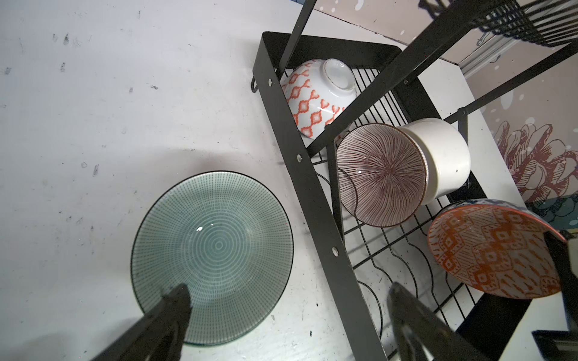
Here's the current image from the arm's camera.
(1) Which is farther out, the rack at 300,149 or point 184,279? Tell me briefly.
Solution: The more distant is the rack at 300,149.
(2) Give me the depth of the teal bowl at 212,250. In millimetres, please. A rough figure will do. Tell me briefly.
Solution: Around 186 mm.
(3) what depth is point 313,105 at
In millimetres, please. A rough figure will do. Tell me briefly.
Solution: Depth: 249 mm.
(4) What's the z-distance of point 497,248 from the camera? In millimetres, please. A rough figure will do. Tell me briefly.
Solution: Its depth is about 257 mm.
(5) Which sits in front relative to the camera, point 461,345 or point 435,247? Tell me briefly.
Solution: That's point 461,345.
